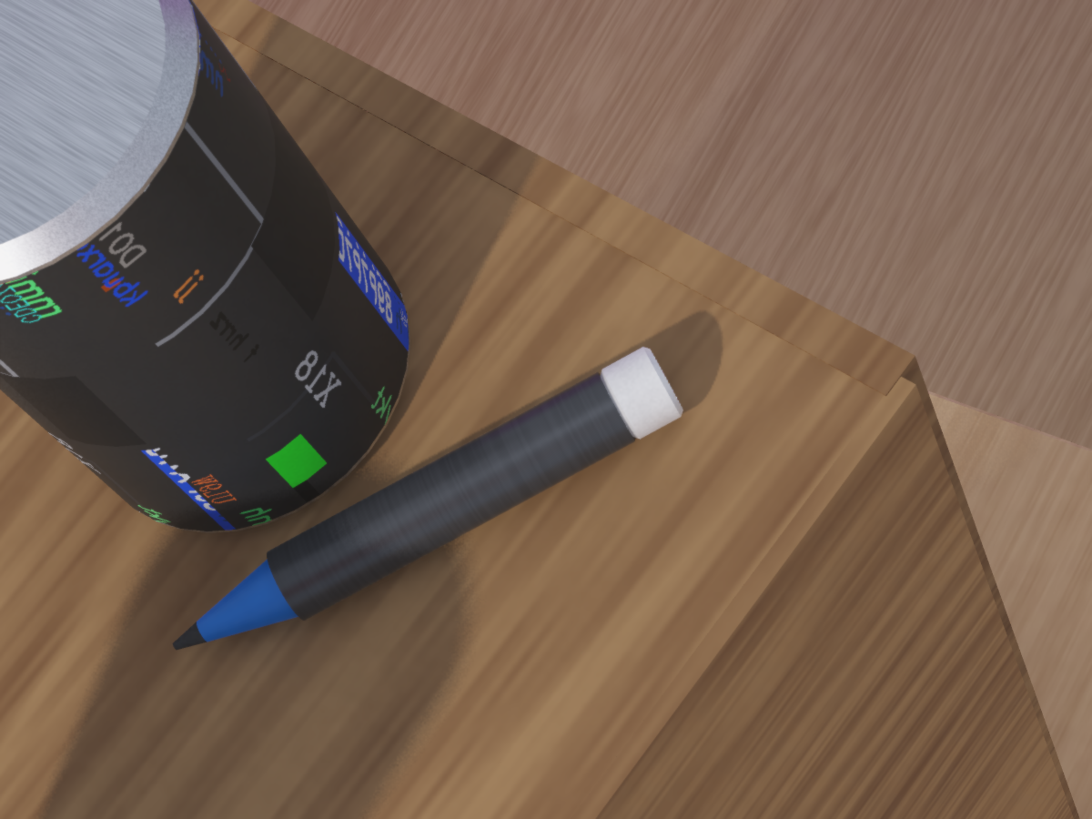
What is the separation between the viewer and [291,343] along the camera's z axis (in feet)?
1.391

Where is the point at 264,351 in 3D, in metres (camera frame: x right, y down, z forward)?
(-0.052, -0.011, 0.419)

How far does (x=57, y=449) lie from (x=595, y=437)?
12.7 centimetres

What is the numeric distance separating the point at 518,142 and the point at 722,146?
0.199 metres

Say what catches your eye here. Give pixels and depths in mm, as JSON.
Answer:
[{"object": "marker", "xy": [448, 498], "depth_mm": 437}]

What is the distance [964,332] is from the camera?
1874 millimetres

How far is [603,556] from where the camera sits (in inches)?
17.21

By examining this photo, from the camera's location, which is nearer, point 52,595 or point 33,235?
point 33,235

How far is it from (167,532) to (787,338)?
135mm

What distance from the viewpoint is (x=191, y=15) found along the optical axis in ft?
1.272

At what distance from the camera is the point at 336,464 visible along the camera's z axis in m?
0.454

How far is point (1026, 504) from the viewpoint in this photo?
936 millimetres

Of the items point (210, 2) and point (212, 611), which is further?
point (210, 2)

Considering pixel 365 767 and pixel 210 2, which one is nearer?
pixel 365 767

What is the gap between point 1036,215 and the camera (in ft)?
6.242

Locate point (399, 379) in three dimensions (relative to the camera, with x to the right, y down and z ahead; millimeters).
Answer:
(-30, -6, 463)

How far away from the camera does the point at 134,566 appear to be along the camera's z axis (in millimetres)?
470

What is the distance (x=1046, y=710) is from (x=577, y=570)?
503 millimetres
